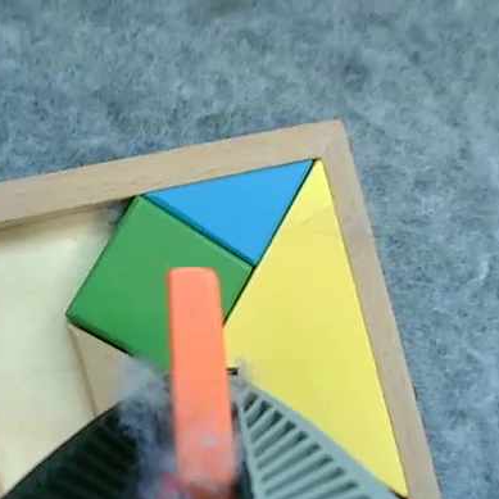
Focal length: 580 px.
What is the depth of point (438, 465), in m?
0.167
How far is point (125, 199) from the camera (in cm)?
14.5
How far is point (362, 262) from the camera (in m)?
0.158
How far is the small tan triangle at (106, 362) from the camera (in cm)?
15.1
